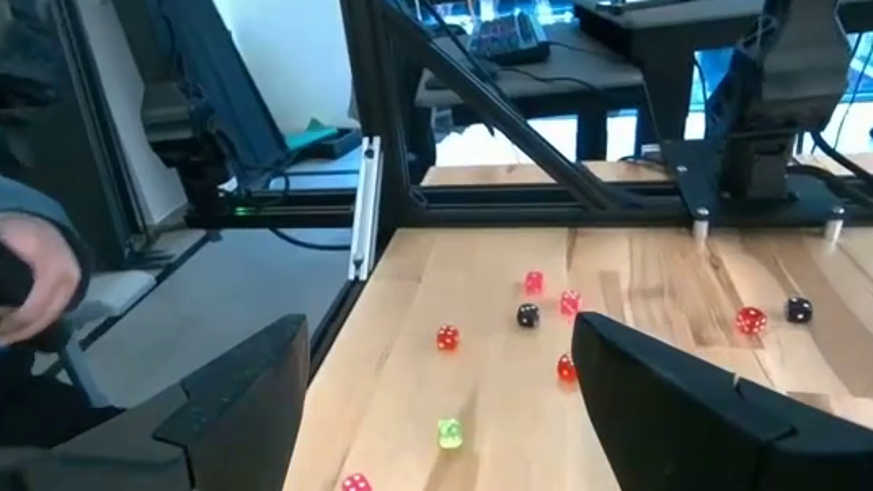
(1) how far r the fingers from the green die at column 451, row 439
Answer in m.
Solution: 0.240 m.
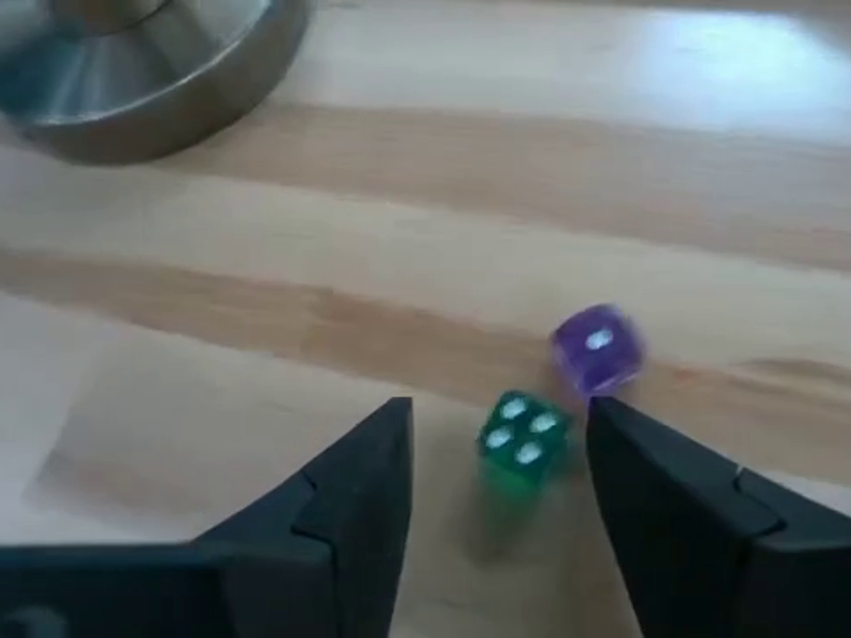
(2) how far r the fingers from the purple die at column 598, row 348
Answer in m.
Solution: 0.021 m.
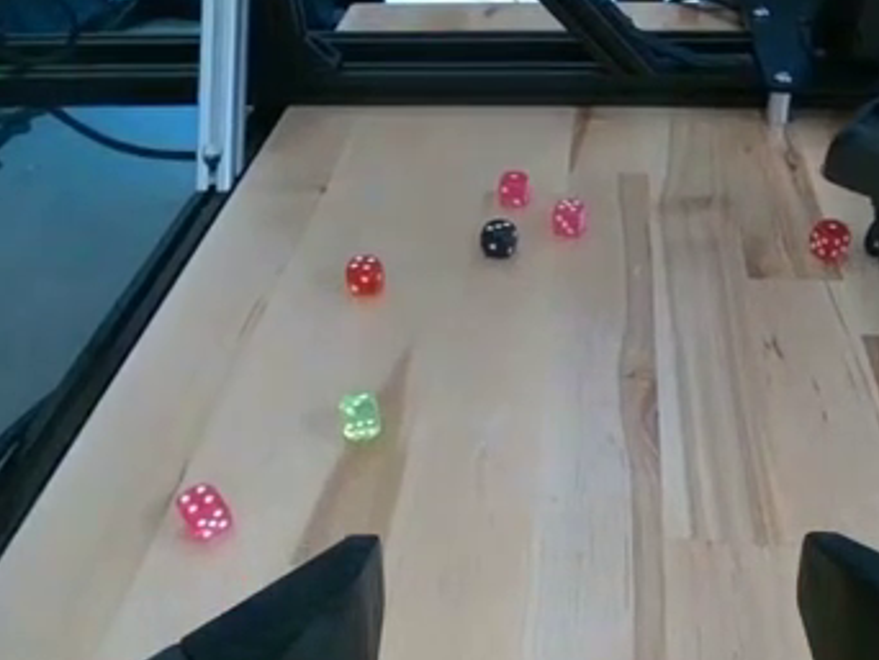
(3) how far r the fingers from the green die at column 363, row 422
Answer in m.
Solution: 0.220 m.
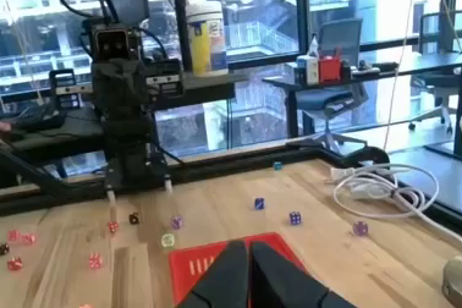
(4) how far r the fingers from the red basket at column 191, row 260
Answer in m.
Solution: 0.287 m.
